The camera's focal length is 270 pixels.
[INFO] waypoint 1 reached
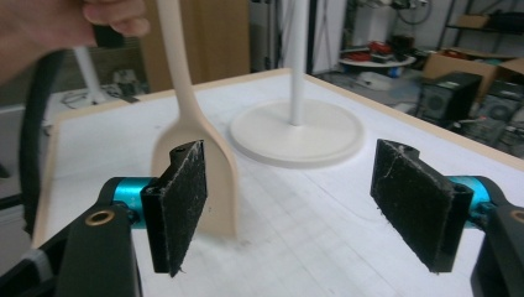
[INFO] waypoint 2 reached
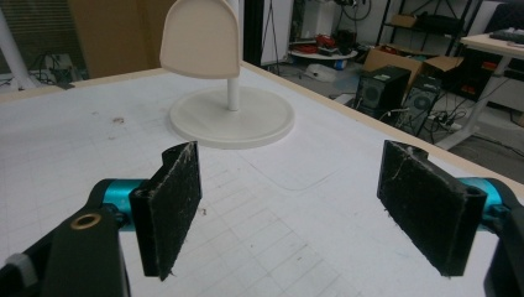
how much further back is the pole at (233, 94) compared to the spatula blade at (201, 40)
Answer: approx. 12.3 centimeters
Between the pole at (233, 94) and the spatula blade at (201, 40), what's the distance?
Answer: approx. 13.1 centimeters
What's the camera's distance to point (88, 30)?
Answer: approx. 166.9 centimeters
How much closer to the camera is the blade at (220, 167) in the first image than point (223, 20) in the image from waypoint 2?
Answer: 9.7 centimeters
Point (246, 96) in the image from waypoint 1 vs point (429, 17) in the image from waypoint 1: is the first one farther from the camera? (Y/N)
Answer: N
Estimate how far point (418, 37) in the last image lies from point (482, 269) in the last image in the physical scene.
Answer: approx. 333.8 centimeters
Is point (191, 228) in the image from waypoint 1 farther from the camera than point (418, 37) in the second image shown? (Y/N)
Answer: N
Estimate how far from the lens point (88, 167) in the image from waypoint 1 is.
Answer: approx. 35.7 centimeters
